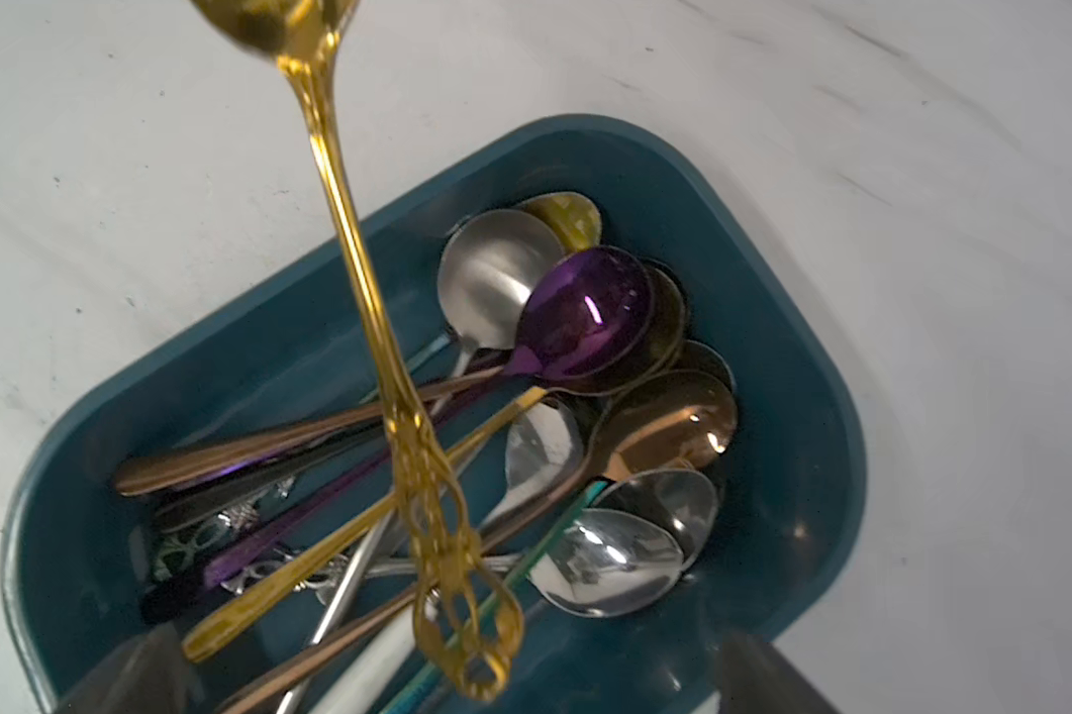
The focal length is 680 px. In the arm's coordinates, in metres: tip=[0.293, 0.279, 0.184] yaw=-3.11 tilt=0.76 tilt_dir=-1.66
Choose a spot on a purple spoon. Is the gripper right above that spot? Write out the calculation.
Purple spoon: pixel (589, 305)
Going straight down, the gripper lands at: (400, 567)
Error right in the image: about 0.065 m
Error up in the image: about 0.084 m
Image right, in the arm's axes = (cos(yaw), sin(yaw)) = (cos(-3.11), sin(-3.11)) = (-1.000, -0.032)
Image up, in the arm's axes = (-sin(yaw), cos(yaw)) = (0.032, -1.000)
Move = error right * image right + error up * image up = 0.065 * (-1.000, -0.032) + 0.084 * (0.032, -1.000) = (-0.062, -0.086) m
New position = tip + move = (0.293, 0.279) + (-0.062, -0.086) = (0.231, 0.193) m
Distance to move = sqrt((-0.062)^2 + (-0.086)^2) = 0.106 m
Lined up (within 0.02 m)? 0.106 >= 0.02, so no
